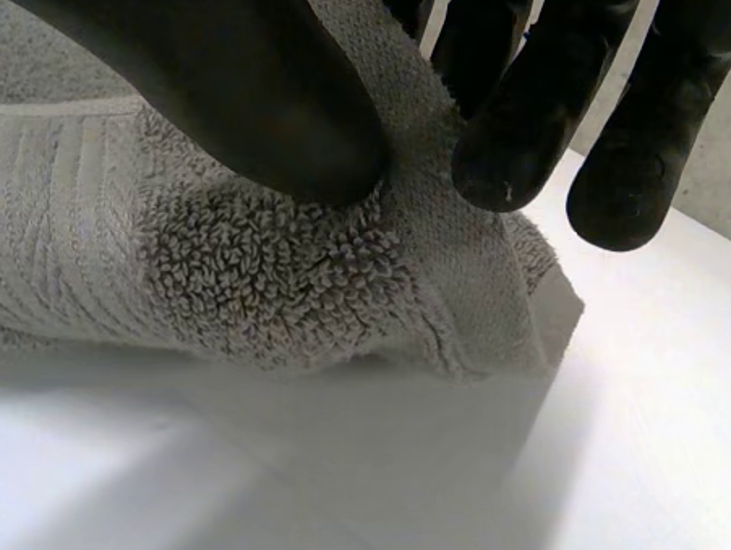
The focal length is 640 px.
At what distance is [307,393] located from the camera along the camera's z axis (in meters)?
0.182

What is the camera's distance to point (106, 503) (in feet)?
0.453

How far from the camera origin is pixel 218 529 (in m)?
0.143

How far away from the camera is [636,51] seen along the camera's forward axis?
0.561 metres

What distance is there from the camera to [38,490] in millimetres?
135

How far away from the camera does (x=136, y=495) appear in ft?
0.465

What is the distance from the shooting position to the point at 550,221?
0.395 meters

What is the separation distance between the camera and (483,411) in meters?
0.205

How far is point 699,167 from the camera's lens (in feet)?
1.862
